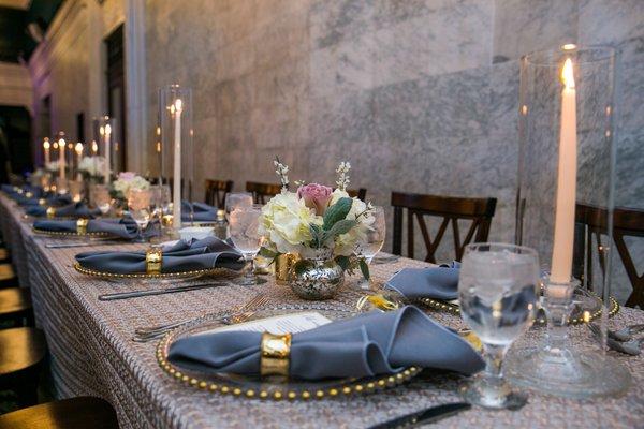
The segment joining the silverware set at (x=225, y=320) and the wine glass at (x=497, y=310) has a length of 41.6 centimeters.
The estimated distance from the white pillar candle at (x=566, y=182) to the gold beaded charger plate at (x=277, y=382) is 43.1 centimeters.
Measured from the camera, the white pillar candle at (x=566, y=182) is 111.2 centimeters away.
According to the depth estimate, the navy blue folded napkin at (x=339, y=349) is 99.2 centimeters from the camera.
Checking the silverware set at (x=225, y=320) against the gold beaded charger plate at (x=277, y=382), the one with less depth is the gold beaded charger plate.
